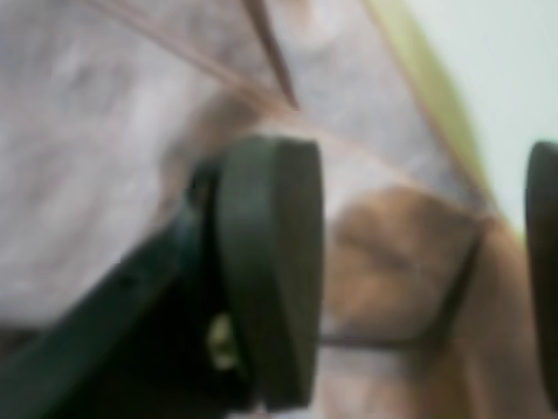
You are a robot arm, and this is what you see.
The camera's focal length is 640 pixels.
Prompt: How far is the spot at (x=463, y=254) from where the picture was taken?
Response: About 107 millimetres

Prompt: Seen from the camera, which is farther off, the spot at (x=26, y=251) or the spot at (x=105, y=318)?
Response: The spot at (x=26, y=251)

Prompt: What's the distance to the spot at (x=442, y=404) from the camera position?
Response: About 105 millimetres

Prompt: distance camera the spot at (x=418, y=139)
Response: About 122 millimetres

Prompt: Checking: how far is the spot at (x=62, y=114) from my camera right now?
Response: About 119 millimetres

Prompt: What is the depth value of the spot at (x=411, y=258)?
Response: About 108 millimetres

